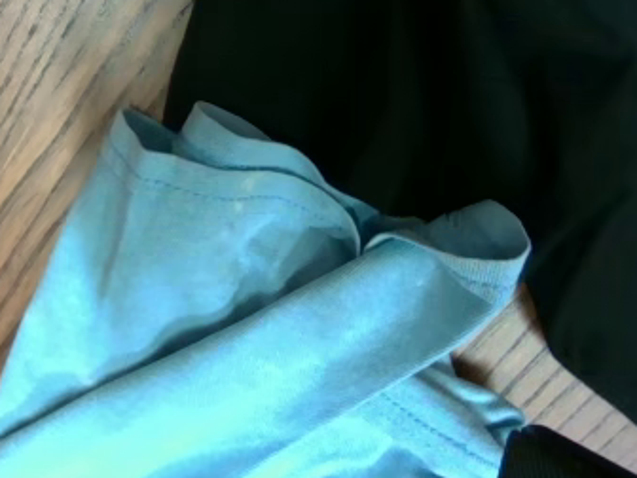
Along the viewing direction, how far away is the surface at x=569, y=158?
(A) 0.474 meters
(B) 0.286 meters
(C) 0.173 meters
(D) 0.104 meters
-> C
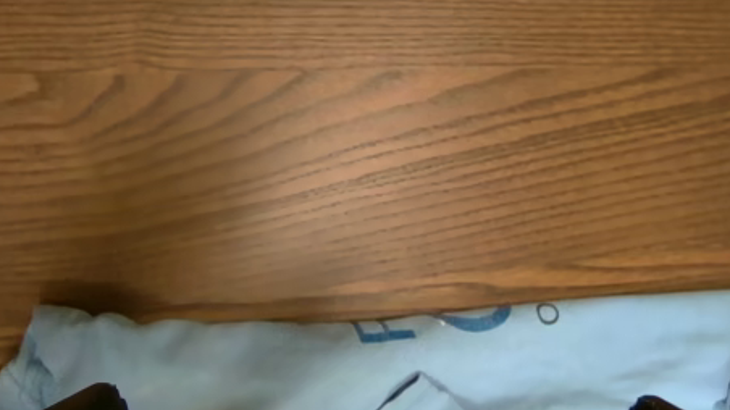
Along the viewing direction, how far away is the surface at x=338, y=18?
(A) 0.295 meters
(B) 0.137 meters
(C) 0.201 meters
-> A
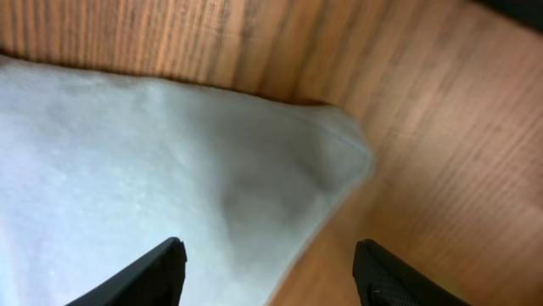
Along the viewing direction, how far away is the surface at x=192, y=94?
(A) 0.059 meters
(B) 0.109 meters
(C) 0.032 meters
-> B
